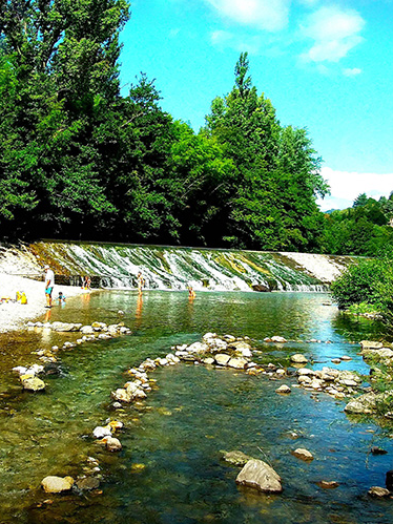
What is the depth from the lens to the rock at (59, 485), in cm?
777.1
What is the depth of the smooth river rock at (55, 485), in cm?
777.1
